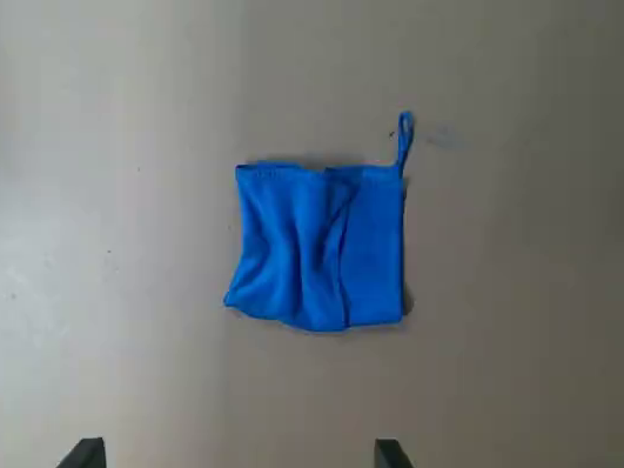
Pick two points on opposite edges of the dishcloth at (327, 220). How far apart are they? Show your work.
Real span ~ 14.3 cm
Edge pixels: (241, 217), (402, 223)
Span in the image = sqrt((402 - 241)**2 + (223 - 217)**2) = 161 px
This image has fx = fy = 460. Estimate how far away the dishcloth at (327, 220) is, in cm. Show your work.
Depth = focal length * real span / span in the image = 460 * 14.3 / 161 = 40.9 cm
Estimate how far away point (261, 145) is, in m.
0.398
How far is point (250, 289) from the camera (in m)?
0.414
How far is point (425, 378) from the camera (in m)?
0.445
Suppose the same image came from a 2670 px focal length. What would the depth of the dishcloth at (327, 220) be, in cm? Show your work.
Depth = focal length * real span / span in the image = 2670 * 14.3 / 161 = 237.1 cm
